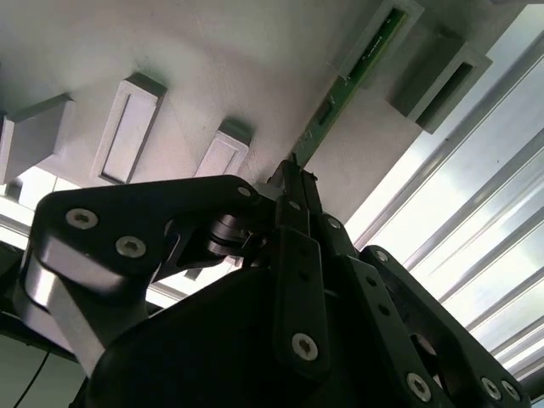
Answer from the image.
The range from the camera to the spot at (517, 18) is 149 millimeters.
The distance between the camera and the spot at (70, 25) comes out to 148 millimeters.
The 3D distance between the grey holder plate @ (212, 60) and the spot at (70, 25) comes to 64 millimeters.
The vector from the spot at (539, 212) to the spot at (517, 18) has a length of 115 millimeters.
